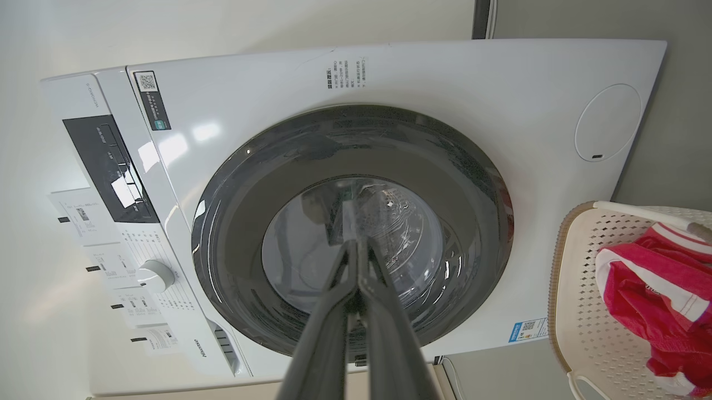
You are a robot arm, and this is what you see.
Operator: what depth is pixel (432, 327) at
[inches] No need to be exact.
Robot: roughly 20 inches
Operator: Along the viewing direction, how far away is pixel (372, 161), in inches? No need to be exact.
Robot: roughly 13 inches
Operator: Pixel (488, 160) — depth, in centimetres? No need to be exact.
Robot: roughly 36 centimetres
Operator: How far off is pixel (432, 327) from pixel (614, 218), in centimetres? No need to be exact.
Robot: roughly 33 centimetres
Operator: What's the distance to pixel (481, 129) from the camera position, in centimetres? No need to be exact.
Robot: roughly 36 centimetres
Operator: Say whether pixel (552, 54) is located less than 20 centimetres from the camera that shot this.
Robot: no
